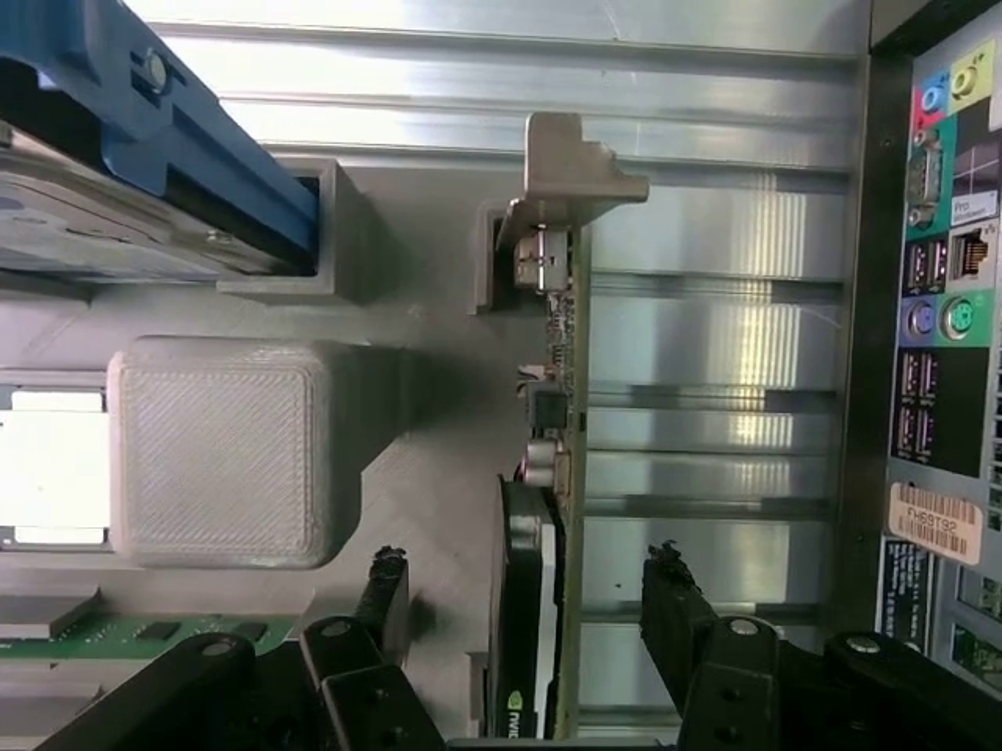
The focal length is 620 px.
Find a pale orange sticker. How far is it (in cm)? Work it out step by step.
Pixel: (933, 521)
Endpoints: (928, 548), (942, 495)
Apparent size = √((942 − 928)² + (548 − 495)²) = 55 px
Actual size ≈ 1.7 cm
Depth = focal length × actual size / apparent size = 620 × 1.7 / 55 = 19.2 cm
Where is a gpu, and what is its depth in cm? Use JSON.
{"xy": [526, 643], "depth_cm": 14.2}
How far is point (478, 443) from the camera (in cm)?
21.6
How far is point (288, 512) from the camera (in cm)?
7.3
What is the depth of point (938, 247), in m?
0.19
